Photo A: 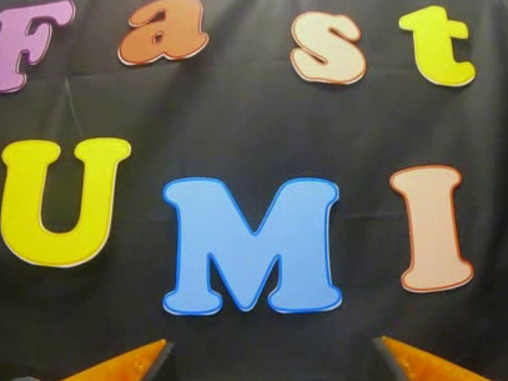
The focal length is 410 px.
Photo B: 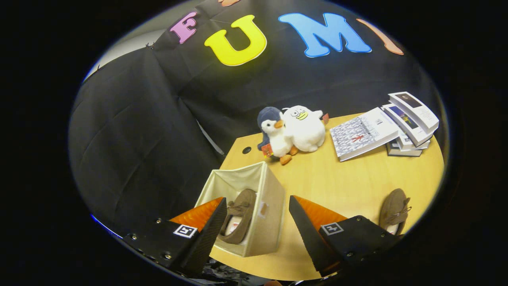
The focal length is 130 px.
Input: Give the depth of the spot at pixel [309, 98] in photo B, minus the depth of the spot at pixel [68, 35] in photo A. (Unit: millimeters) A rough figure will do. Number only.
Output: -393
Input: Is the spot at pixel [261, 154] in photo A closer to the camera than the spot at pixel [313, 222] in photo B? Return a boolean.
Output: false
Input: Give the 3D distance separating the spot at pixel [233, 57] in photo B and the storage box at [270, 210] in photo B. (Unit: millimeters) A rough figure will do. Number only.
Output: 718
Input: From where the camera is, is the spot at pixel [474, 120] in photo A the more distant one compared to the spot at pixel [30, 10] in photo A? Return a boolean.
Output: false
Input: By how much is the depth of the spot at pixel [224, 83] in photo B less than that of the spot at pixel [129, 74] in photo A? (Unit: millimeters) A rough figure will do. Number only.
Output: 269
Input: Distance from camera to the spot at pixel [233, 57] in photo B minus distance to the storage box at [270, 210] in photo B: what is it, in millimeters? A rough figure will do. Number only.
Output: 216
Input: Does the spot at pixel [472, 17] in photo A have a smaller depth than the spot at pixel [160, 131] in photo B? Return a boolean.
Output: false
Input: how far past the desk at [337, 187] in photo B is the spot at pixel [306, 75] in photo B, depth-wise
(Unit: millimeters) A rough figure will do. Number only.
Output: 132
